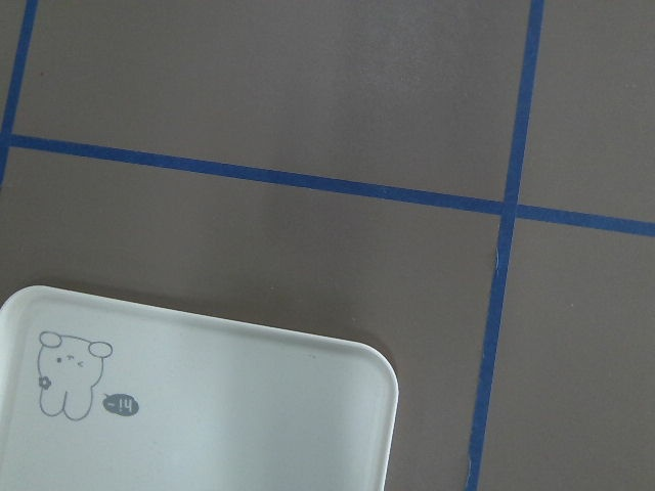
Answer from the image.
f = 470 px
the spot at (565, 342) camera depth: 344 millimetres
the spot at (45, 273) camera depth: 375 millimetres
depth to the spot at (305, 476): 349 millimetres
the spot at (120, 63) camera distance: 380 millimetres
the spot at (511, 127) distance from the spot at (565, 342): 164 millimetres
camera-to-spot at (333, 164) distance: 363 millimetres
